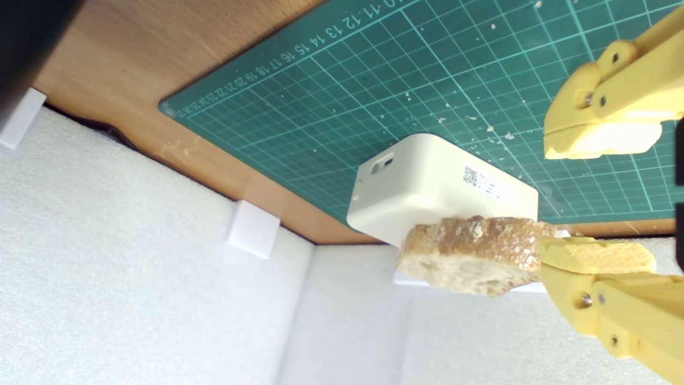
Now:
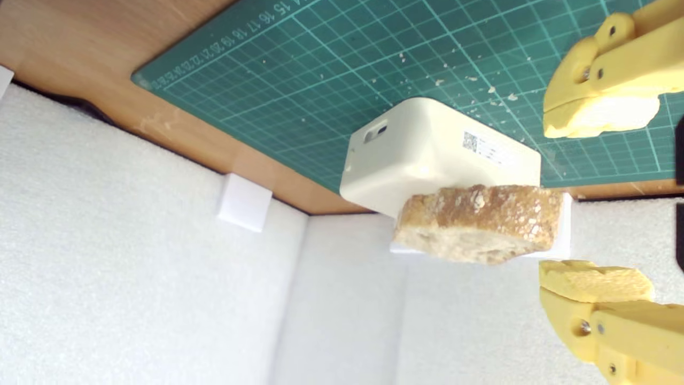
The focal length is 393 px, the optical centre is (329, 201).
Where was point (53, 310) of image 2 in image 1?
[63, 325]
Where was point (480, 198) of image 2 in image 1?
[478, 228]
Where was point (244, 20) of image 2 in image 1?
[267, 58]
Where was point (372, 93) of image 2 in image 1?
[380, 127]
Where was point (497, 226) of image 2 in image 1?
[494, 255]
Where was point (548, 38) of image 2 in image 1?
[541, 83]
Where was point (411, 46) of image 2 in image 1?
[416, 87]
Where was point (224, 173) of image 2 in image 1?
[236, 200]
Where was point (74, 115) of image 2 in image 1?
[99, 140]
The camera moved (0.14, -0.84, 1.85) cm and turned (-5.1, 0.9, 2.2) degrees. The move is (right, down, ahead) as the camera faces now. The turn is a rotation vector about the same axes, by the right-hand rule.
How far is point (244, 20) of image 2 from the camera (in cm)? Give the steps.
Same point in image 1: (267, 58)
Lens distortion: small
With the camera's turn undone = (267, 58) rotated by (5.1, -0.9, -2.2) degrees = (252, 19)
Parallax in x = 252 - 244 = 8 px, too small to triangulate
Depth ≈ 26.1 cm
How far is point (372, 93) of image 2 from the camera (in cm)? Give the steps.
Same point in image 1: (380, 127)
Lens distortion: small
With the camera's turn undone = (380, 127) rotated by (5.1, -0.9, -2.2) degrees = (371, 88)
Parallax in y = 88 - 93 = -5 px, too small to triangulate
Depth ≈ 30.7 cm
